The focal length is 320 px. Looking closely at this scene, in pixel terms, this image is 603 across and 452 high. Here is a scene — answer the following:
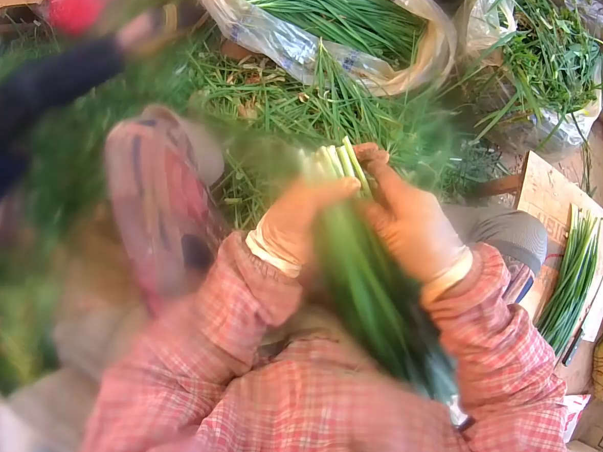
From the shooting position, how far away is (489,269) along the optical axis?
0.769 ft

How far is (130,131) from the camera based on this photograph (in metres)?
0.289

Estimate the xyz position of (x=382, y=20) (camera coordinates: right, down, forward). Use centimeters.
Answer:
(19.7, -48.7, 61.8)

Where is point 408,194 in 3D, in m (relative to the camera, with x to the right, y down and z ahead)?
(0.092, -0.027, 0.259)

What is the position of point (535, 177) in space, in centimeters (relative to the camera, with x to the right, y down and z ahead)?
(46.3, -8.5, 48.8)

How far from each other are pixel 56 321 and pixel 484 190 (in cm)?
118.9

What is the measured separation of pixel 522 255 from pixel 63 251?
0.991 meters

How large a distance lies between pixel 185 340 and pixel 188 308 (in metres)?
0.036

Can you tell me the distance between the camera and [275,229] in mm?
290

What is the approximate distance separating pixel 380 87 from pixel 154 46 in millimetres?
605

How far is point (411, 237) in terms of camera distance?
0.250m

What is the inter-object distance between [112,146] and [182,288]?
178mm

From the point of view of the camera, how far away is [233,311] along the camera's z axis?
0.283 metres

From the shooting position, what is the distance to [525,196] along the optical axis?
487mm

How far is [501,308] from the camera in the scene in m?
0.241

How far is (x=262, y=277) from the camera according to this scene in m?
0.283

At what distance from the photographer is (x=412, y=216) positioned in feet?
0.822

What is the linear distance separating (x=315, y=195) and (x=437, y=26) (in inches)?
23.29
